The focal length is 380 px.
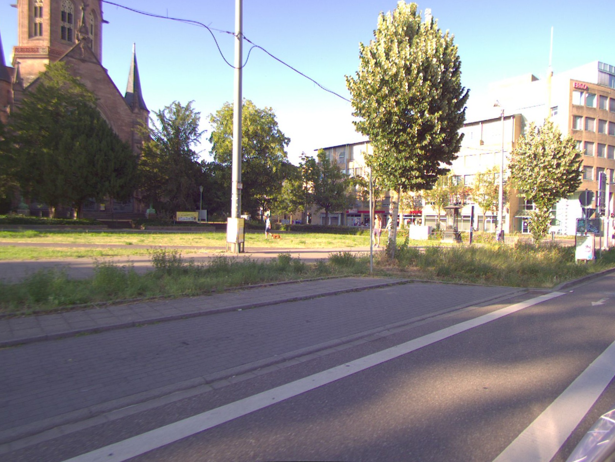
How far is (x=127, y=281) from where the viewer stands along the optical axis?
6.86 metres

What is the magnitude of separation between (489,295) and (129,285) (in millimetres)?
7364

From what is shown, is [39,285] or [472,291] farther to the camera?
[472,291]

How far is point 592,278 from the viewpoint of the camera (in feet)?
38.6

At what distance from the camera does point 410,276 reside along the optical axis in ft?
34.3

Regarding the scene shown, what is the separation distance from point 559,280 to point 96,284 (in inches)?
440

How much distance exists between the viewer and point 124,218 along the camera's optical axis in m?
52.5

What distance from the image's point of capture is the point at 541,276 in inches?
426

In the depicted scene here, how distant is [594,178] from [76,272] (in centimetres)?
6883

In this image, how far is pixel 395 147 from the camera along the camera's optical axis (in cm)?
1141

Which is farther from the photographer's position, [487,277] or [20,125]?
[20,125]

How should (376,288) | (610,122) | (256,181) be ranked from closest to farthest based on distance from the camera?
(376,288) < (256,181) < (610,122)

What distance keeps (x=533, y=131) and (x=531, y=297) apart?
16458 millimetres

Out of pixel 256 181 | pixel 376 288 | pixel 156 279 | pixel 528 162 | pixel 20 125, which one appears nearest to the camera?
pixel 156 279

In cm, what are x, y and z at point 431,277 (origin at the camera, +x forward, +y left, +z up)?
(1052, -340, -123)

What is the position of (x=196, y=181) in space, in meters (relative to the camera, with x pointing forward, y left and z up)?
(45.07, 13.14, 5.67)

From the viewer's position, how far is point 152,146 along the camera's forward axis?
1685 inches

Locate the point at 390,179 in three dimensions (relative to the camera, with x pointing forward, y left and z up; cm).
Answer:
(1252, -274, 161)

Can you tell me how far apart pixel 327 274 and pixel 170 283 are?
3.99 meters

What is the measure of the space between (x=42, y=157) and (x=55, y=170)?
55.5 inches

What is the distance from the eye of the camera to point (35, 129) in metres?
32.6

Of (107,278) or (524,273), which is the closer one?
(107,278)

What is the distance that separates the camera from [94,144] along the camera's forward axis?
3449 centimetres
